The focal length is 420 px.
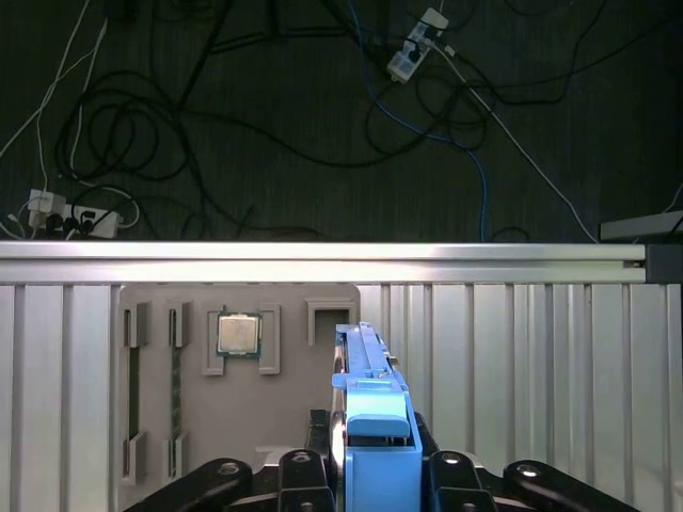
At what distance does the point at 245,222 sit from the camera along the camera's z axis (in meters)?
1.209

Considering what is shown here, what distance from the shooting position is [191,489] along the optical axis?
9.6cm

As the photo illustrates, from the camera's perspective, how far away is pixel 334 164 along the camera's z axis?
4.063ft

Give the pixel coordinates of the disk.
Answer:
(365, 374)

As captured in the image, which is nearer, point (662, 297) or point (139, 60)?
point (662, 297)

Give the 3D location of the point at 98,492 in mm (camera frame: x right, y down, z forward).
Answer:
(-209, 198, 358)

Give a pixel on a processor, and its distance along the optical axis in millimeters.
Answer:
(238, 333), 355 millimeters

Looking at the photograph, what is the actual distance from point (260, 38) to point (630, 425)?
1267mm

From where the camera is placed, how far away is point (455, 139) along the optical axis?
1.275 meters

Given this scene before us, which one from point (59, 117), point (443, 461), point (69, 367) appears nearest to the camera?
point (443, 461)

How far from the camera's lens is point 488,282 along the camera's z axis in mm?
397

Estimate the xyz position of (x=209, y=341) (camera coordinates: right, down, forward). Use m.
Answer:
(-0.111, 0.068, 0.356)

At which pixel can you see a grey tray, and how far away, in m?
(288, 405), 0.366 m

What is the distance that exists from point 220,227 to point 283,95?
0.428 meters

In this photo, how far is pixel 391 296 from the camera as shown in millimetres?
387

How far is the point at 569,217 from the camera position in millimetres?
1300

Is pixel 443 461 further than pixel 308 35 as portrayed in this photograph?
No

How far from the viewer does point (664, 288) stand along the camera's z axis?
41.4 centimetres

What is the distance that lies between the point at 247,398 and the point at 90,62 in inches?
49.22

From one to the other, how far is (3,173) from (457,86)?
1.331m
